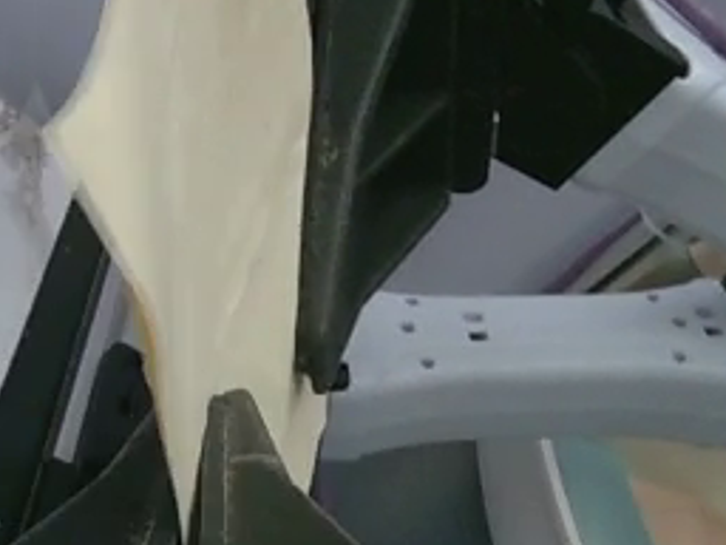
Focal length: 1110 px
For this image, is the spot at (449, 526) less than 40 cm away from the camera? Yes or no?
No
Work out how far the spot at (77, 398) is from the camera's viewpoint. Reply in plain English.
The distance between the lens and the spot at (77, 398) is 56.3 cm.
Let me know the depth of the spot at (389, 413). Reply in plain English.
The depth of the spot at (389, 413) is 45.3 cm.
